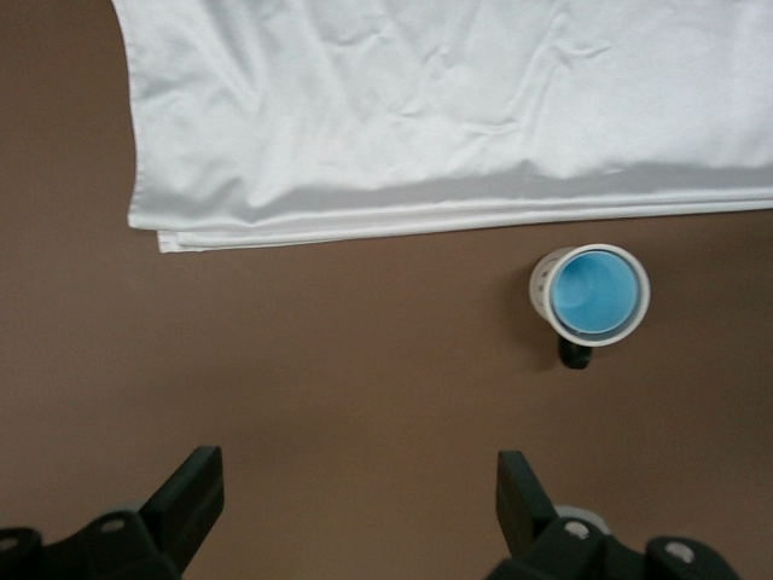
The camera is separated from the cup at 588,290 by 0.497 m.
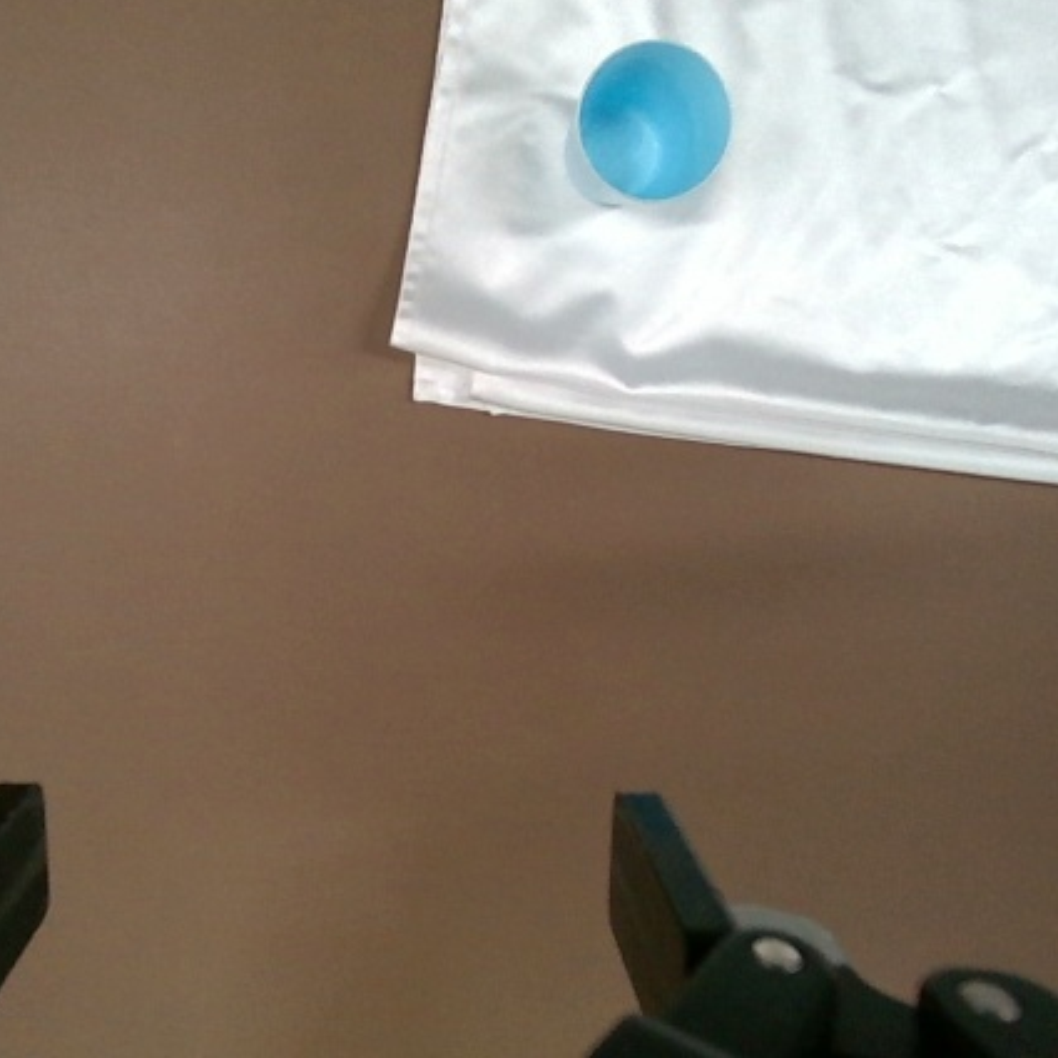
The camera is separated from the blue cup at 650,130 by 0.515 m.
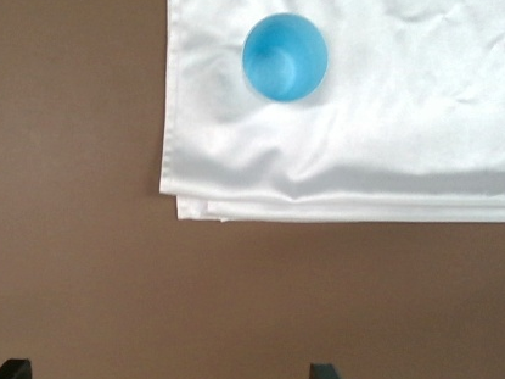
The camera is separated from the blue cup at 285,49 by 0.463 m.
